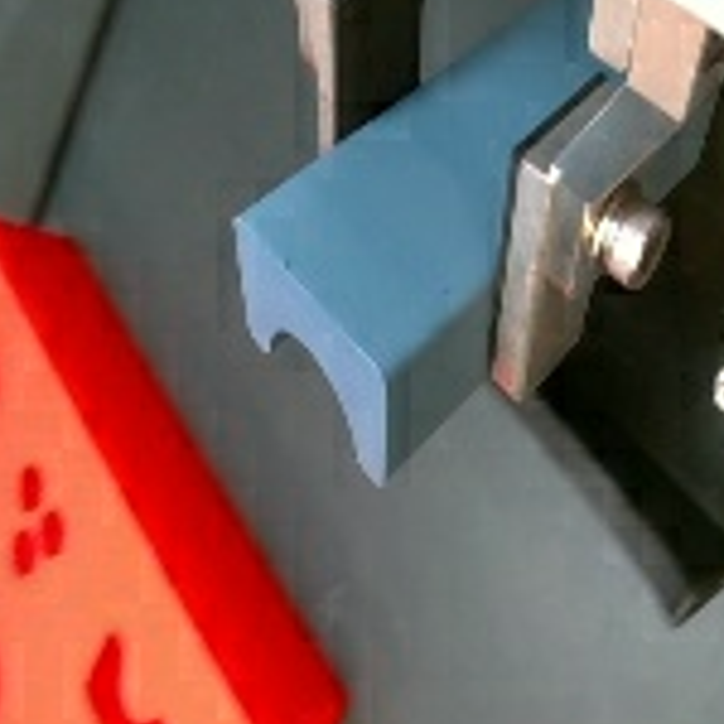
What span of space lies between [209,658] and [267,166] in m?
0.148

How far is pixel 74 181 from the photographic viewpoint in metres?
0.387

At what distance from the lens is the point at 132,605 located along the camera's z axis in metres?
0.268

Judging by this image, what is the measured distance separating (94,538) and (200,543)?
1.55 inches

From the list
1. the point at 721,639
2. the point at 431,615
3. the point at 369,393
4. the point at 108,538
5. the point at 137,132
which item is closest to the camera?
the point at 369,393

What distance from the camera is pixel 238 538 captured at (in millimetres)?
299

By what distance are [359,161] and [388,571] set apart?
0.149 m

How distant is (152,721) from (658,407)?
20.0 cm

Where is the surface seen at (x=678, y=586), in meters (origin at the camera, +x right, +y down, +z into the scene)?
(0.062, 0.033, 0.144)

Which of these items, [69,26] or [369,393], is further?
[69,26]

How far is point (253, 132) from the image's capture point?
31.7 centimetres

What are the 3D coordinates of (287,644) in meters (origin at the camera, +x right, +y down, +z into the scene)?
(-0.027, 0.077, 0.273)

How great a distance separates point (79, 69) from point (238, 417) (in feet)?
0.532

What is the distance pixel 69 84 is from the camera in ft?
1.237

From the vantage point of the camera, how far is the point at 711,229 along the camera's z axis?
20.4cm

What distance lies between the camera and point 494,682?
0.788 feet

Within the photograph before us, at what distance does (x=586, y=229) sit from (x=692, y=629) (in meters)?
0.133

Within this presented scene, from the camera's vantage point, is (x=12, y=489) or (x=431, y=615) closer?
(x=431, y=615)

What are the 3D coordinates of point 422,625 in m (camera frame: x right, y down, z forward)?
(0.021, 0.068, 0.257)

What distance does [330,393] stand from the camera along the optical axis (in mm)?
286

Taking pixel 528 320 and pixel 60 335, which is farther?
pixel 60 335

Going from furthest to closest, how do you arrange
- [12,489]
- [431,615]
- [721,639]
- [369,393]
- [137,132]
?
[137,132], [12,489], [431,615], [721,639], [369,393]

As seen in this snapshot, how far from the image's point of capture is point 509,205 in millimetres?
122
